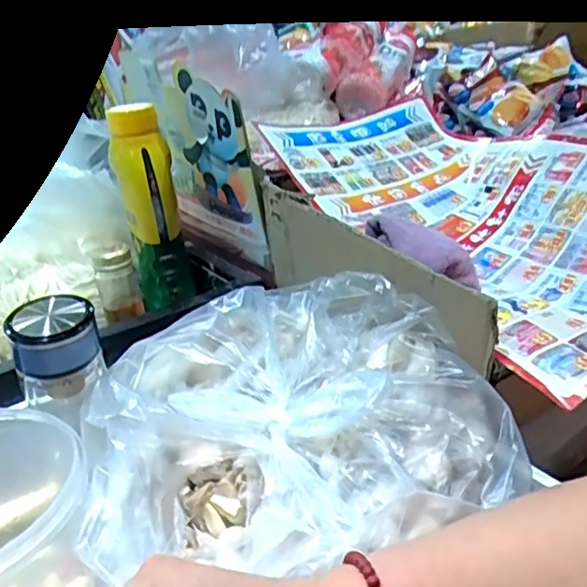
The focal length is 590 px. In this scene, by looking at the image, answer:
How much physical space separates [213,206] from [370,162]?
19.3cm

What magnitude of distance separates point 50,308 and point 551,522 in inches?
14.31

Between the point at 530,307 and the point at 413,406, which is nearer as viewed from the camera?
the point at 413,406

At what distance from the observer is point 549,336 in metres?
0.445

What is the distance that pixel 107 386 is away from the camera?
40.4 cm

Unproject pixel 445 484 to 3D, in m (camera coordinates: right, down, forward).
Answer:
(0.093, 0.117, 0.362)

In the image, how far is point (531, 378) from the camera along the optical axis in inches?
16.11

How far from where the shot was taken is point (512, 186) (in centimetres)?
59.2

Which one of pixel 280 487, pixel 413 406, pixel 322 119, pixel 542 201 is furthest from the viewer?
pixel 322 119

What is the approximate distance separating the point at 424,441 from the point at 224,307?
198 millimetres

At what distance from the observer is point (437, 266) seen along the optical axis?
481 millimetres

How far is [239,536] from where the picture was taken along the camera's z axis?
0.376m

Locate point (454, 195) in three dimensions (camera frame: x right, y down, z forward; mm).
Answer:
(174, -105, 637)

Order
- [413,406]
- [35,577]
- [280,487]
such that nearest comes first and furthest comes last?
[280,487], [413,406], [35,577]

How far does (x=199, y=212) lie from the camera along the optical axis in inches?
29.03

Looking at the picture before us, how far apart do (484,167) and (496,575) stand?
0.474 metres

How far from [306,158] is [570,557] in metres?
0.433

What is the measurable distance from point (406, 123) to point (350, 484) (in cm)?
48.0

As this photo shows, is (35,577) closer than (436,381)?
No

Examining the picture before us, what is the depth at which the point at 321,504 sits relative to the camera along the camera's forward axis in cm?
34.8

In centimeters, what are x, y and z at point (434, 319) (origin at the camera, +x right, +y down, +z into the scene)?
(10.5, 1.9, 44.4)

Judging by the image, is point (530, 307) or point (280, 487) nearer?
point (280, 487)

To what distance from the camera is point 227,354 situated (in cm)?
43.9
